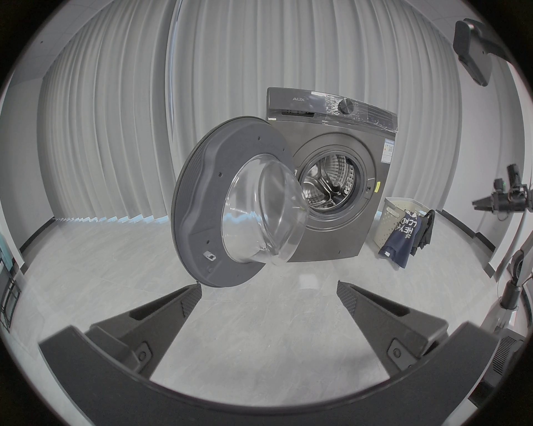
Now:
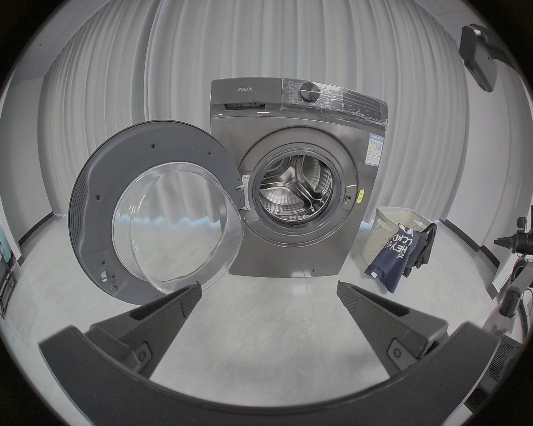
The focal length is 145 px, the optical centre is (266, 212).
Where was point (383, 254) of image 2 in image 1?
[393, 236]
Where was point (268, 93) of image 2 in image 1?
[316, 105]
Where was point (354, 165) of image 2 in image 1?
[373, 163]
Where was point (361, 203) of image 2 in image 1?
[378, 192]
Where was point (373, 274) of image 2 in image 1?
[386, 253]
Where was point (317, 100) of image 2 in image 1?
[351, 113]
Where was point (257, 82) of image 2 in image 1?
[307, 94]
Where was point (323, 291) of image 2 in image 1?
[346, 271]
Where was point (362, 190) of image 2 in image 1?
[379, 182]
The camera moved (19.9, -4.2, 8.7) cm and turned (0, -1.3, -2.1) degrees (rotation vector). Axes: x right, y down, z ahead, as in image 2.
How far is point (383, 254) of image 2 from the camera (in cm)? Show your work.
Same point in image 1: (393, 236)
Lens distortion: too large to triangulate
Estimated depth ≈ 60.7 cm
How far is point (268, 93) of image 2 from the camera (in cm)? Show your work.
Same point in image 1: (316, 105)
Lens distortion: too large to triangulate
Estimated depth ≈ 34.1 cm
